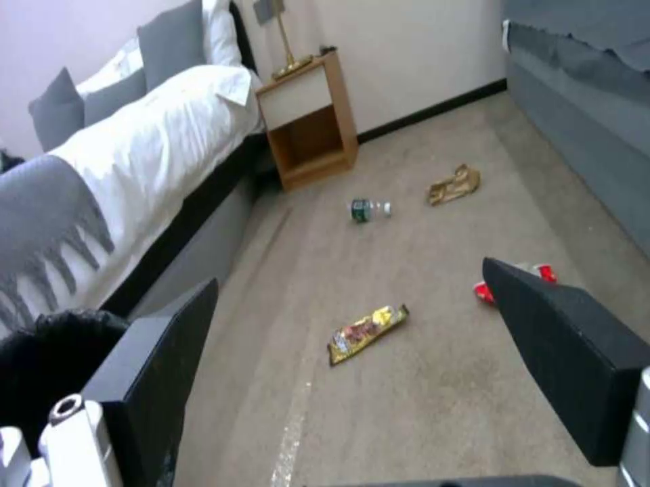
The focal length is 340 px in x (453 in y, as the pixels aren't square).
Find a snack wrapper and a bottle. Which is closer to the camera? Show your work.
Snack wrapper: at (351, 339), depth ≈ 81.9 cm
Bottle: at (364, 210), depth ≈ 124.0 cm
Comparison: 81.9 < 124.0
Answer: snack wrapper
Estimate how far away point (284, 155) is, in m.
1.895
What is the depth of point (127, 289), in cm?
94.8
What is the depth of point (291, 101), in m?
1.687
